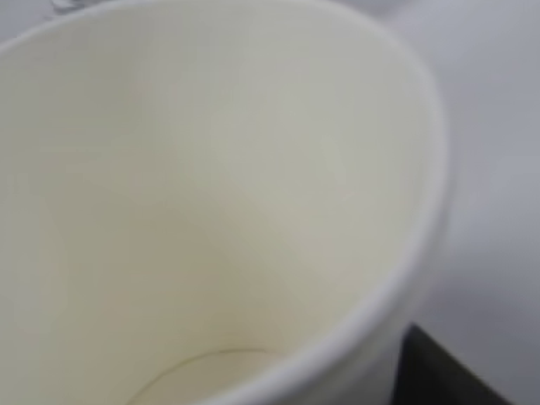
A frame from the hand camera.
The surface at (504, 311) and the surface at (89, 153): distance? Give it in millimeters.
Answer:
113
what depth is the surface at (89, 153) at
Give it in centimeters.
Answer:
11.7
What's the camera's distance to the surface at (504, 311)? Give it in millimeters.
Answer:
177
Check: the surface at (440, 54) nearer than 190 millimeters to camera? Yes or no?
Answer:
no
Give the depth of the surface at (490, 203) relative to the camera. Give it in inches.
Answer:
8.1
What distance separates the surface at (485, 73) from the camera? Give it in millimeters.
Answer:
254
